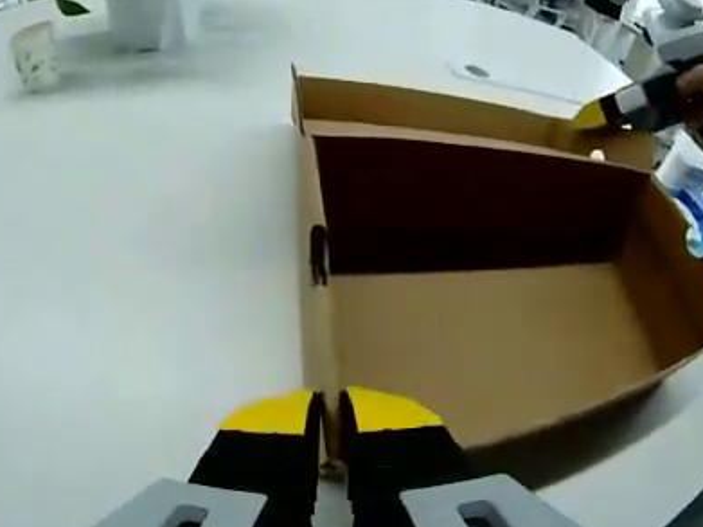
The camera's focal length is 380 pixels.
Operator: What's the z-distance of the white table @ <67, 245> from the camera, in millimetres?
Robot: I'd say 221 mm.
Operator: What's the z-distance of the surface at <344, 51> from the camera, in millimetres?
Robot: I'd say 471 mm.
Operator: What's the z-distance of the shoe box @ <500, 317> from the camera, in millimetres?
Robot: I'd say 227 mm.
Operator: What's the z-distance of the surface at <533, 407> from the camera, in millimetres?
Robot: I'd say 191 mm.
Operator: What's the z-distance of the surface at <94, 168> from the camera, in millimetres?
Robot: I'd say 268 mm.
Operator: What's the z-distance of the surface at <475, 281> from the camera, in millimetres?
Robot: I'd say 240 mm.
